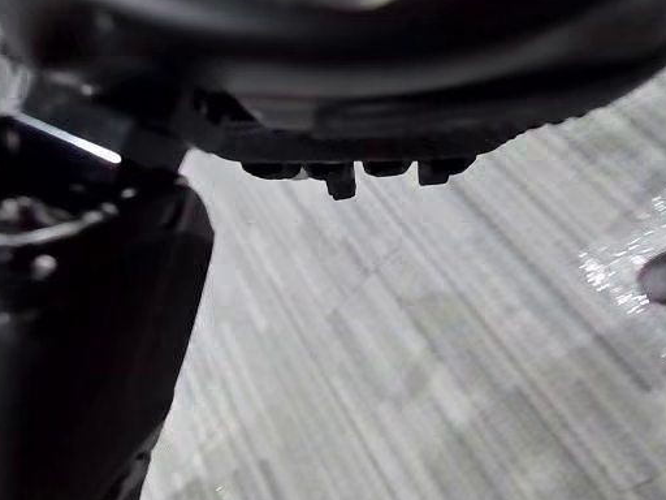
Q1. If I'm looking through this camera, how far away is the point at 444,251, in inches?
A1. The camera is 27.3in from the point at 444,251.

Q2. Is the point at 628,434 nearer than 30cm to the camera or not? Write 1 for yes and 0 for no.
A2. 0

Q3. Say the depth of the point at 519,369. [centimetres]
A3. Close to 62.8cm.

